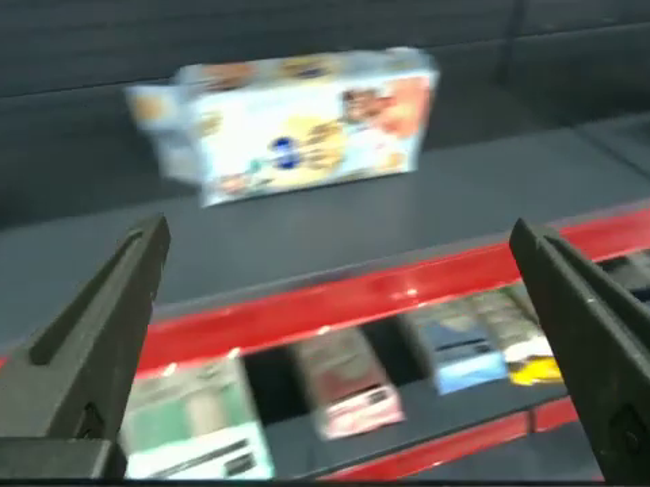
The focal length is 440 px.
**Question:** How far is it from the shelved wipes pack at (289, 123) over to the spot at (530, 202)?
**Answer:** Approx. 23.2 centimeters

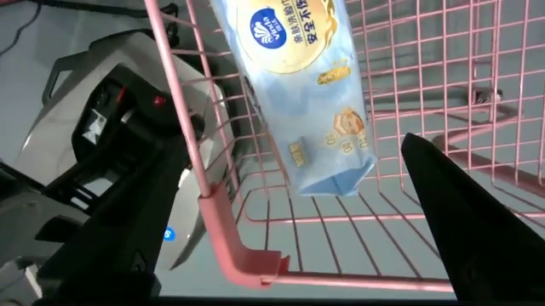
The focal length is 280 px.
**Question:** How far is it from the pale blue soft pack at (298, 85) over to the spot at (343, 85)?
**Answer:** Approx. 2.9 centimeters

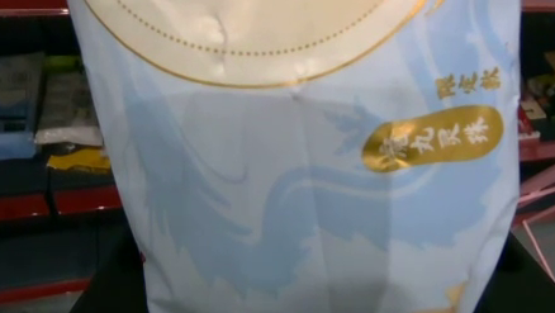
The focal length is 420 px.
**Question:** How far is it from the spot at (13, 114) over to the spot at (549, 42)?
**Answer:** Approx. 116.2 centimeters

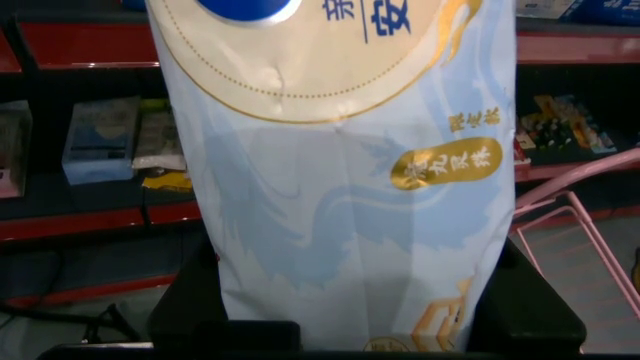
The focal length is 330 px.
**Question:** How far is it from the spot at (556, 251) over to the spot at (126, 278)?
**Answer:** Approx. 160.7 centimeters

